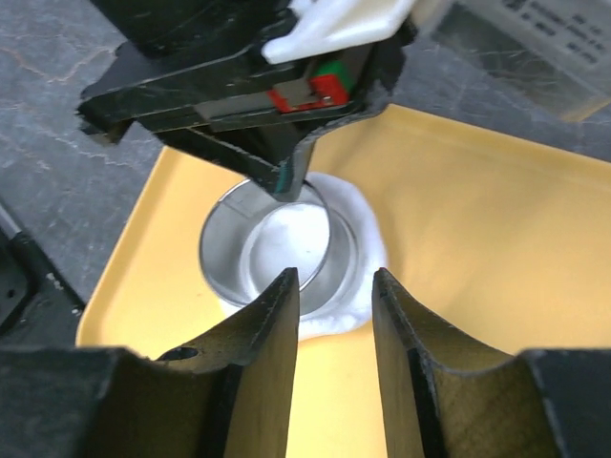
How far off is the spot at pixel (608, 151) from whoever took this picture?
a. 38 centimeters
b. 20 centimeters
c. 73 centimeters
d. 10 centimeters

b. 20 centimeters

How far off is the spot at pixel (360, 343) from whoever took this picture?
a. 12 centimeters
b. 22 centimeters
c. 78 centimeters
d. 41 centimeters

b. 22 centimeters

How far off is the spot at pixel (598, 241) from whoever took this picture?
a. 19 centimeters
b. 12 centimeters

a. 19 centimeters

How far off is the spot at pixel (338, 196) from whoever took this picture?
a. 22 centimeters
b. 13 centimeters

a. 22 centimeters

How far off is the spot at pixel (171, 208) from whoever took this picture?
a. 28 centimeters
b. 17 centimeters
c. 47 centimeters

a. 28 centimeters

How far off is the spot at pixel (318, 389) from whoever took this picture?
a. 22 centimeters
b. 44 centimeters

a. 22 centimeters

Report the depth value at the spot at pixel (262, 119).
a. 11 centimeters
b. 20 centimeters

a. 11 centimeters

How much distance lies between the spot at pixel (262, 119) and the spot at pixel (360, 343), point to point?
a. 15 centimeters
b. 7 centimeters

a. 15 centimeters

